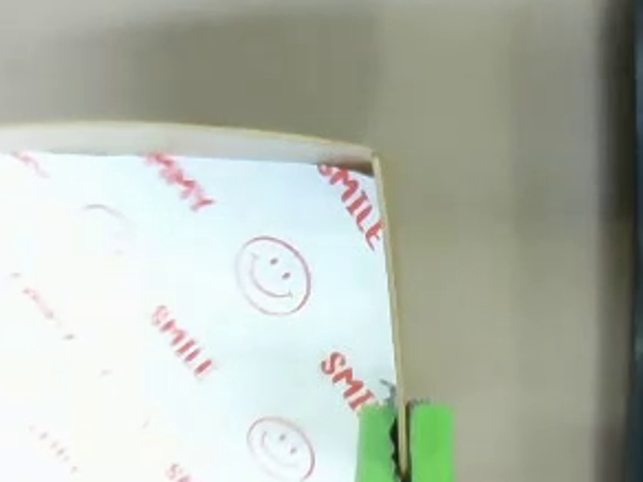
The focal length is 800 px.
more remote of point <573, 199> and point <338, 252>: point <573, 199>
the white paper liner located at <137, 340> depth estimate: 173 millimeters
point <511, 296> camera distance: 295 millimeters
